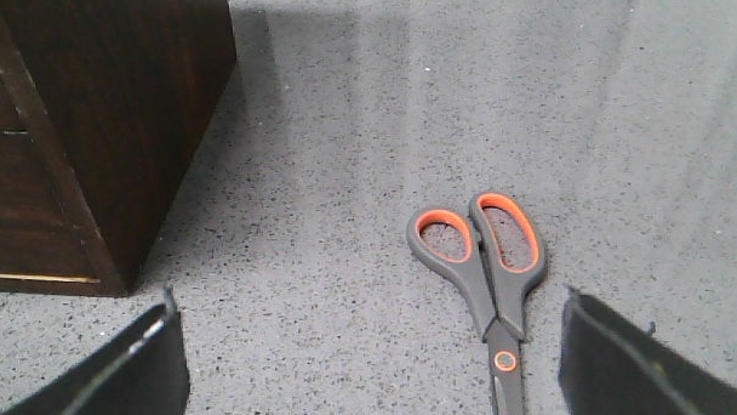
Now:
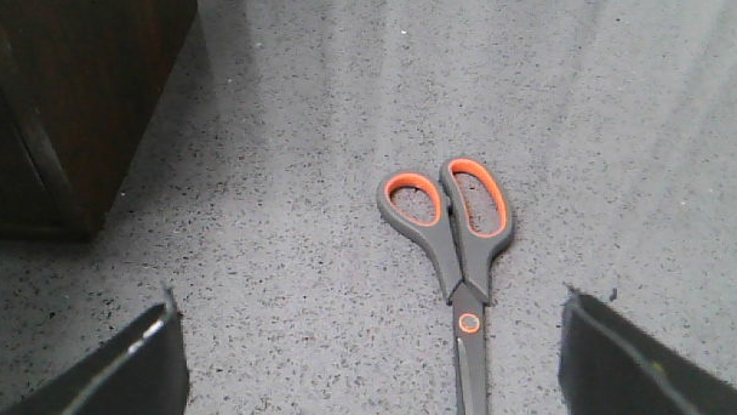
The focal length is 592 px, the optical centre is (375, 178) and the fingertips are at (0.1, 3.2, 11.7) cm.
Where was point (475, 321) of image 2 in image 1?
[511, 359]
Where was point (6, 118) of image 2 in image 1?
[46, 177]
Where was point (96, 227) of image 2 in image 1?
[135, 273]
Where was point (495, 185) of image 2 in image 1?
[525, 218]
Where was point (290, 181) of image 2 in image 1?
[321, 221]
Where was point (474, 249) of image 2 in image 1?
[507, 284]
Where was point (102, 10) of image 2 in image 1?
[139, 65]
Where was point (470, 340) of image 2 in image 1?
[507, 378]
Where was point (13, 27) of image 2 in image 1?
[50, 92]
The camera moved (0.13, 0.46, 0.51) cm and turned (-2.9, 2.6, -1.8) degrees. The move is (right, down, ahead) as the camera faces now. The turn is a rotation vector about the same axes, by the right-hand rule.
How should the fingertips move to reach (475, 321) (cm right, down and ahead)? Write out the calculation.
Same point in image 1: (511, 359)
Lens distortion: small
Corrected for the turn = (511, 359) rotated by (2.9, -2.6, 1.8) degrees = (476, 329)
Shift in y = 329 - 321 = 8 px, too small to triangulate
Depth ≈ 29.1 cm
Right of the camera = (x - centre x) × depth / focal length = (475 - 375) × 29.1 / 592 = 4.9 cm
Down from the camera = (y - centre y) × depth / focal length = (321 - 178) × 29.1 / 592 = 7.0 cm
From the fingertips = (right, down, depth) - fingertips = (4.9, 7.0, 29.1) - (0.1, 3.2, 11.7) = (4.8, 3.8, 17.4) cm
If I closed now, would that point be between the fingertips? no
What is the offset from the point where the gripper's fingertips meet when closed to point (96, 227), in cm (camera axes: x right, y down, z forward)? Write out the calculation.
Same point in image 1: (135, 273)
Lens distortion: small
Corrected for the turn = (135, 273) rotated by (2.9, -2.6, 1.8) degrees = (102, 236)
Shift in y = 236 - 227 = 9 px, too small to triangulate
Depth ≈ 32.4 cm
Right of the camera ≈ -15.1 cm
Down from the camera ≈ 2.6 cm
From the fingertips = (right, down, depth) - fingertips = (-15.1, 2.6, 32.4) - (0.1, 3.2, 11.7) = (-15.2, -0.6, 20.7) cm
If I closed now, would that point be between the fingertips? no
